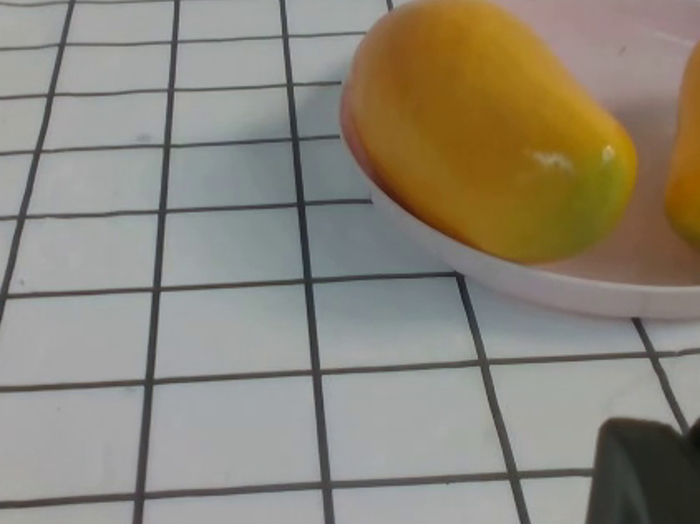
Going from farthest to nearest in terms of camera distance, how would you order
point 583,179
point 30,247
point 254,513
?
point 30,247 → point 583,179 → point 254,513

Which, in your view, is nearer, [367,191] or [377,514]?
[377,514]

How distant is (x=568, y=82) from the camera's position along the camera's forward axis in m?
0.30

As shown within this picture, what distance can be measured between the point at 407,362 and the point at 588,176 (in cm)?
7.2

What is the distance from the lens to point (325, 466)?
0.858 feet

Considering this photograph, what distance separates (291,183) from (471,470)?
0.438 ft

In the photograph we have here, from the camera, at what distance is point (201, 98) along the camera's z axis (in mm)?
394

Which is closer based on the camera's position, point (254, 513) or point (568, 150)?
point (254, 513)

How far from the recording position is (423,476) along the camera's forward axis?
260 millimetres

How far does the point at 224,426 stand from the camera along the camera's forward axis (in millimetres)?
271

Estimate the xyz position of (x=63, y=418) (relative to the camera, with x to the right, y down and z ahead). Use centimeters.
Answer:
(-7.9, 4.3, 27.3)

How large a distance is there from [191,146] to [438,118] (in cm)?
11.2

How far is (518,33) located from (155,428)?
0.16 metres

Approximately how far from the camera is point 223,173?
357 mm

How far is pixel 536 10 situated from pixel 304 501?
24.5 centimetres

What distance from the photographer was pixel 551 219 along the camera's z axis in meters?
0.28

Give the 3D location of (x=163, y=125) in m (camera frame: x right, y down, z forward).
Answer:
(-0.071, -0.052, 0.380)

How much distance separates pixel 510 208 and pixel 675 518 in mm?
200

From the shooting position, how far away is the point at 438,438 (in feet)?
0.88

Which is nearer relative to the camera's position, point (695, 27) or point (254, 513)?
point (254, 513)

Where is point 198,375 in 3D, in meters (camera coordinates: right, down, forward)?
(-0.044, 0.033, 0.285)

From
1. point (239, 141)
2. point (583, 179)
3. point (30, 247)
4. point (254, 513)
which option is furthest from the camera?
point (239, 141)

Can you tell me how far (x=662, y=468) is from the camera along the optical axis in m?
0.10
